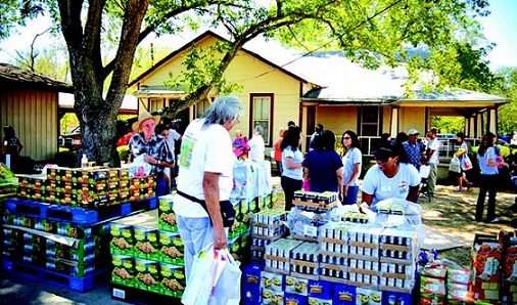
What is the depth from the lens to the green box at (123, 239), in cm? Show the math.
Edges: (122, 223), (122, 254)
True size parallel to the image plane ~ 34.4 cm
Apparent size = 254 - 223 = 31 px
Focal length ~ 440 px
Depth = focal length * true size / apparent size = 440 * 34.4 / 31 = 488.3 cm
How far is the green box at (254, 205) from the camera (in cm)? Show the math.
Edges: (255, 197), (255, 212)
True size parallel to the image plane ~ 17.9 cm
Apparent size = 212 - 197 = 15 px
Depth = focal length * true size / apparent size = 440 * 17.9 / 15 = 525.1 cm
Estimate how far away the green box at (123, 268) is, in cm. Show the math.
Edges: (123, 255), (123, 285)
True size parallel to the image plane ~ 33.5 cm
Apparent size = 285 - 255 = 30 px
Depth = focal length * true size / apparent size = 440 * 33.5 / 30 = 491.3 cm
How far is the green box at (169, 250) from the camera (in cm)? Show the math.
Edges: (171, 232), (171, 263)
True size parallel to the image plane ~ 33.6 cm
Apparent size = 263 - 232 = 31 px
Depth = focal length * true size / apparent size = 440 * 33.6 / 31 = 476.9 cm
